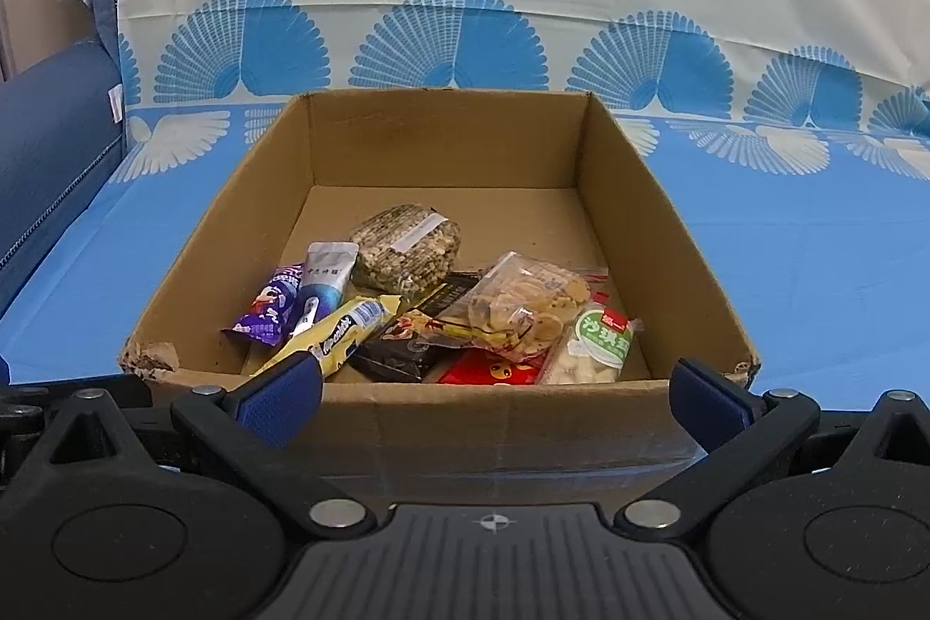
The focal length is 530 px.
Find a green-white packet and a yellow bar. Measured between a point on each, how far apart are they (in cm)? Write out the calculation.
Green-white packet: pixel (595, 344), depth ~ 30.7 cm
Yellow bar: pixel (341, 337), depth ~ 31.5 cm
Gap in the image plane ~ 15.4 cm
Depth gap = 31.5 - 30.7 = 0.8 cm
Straight-line distance = sqrt(gap in the image plane**2 + depth gap**2) = sqrt(15.4**2 + 0.8**2) = 15.4 cm
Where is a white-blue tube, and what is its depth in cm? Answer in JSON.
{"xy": [321, 287], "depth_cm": 36.2}
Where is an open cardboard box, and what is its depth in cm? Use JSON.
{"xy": [652, 212], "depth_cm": 33.6}
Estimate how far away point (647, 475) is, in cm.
23.1
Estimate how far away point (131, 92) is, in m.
0.635
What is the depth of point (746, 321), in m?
0.410
